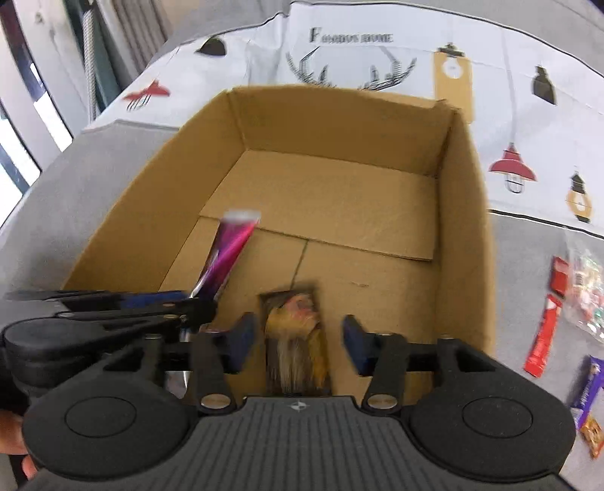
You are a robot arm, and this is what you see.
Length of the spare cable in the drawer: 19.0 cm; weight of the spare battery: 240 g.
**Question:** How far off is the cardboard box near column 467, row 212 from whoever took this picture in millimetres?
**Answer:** 192 millimetres

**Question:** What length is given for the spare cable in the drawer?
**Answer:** 19.0 cm

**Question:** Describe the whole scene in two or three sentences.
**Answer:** A black gripper reaches over an open cardboard box that has a dark, blurry packet inside, while a shiny pink and silver item shows at the left. The box stands on a grey surface with a white printed sheet behind it. Small, colourful wrapped items lie to the right.

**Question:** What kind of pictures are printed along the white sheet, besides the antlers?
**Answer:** Hanging lamps and lanterns

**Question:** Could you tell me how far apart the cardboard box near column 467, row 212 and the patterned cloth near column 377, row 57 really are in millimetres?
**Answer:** 287 millimetres

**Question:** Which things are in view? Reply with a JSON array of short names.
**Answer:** ["cardboard box", "black gripper", "dark packet", "pink and silver item", "white printed sheet", "small wrapped items", "clear plastic wrapper", "grey surface"]

